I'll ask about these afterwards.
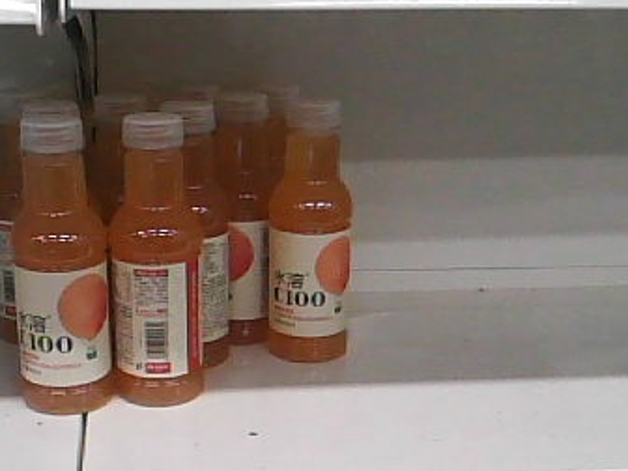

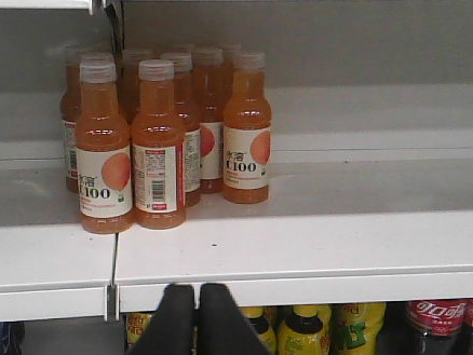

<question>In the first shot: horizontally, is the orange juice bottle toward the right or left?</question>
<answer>Left</answer>
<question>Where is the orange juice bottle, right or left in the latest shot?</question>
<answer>Left</answer>
